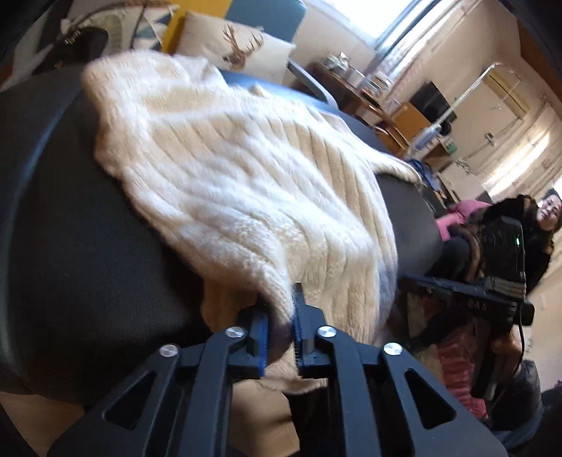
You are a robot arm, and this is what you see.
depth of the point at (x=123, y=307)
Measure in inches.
That's 4.4in.

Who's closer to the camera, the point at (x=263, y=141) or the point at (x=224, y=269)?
The point at (x=224, y=269) is closer.

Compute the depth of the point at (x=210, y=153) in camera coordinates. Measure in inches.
Approximately 6.6in.

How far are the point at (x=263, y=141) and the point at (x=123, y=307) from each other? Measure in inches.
7.1in or so.

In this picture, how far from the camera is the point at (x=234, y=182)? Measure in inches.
Maybe 6.2in.

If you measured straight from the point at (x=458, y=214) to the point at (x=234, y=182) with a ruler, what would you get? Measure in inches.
I'd say 71.2in.

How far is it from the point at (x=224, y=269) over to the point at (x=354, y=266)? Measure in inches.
Roughly 3.9in in a straight line.

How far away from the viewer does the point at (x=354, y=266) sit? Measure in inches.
6.3in from the camera.

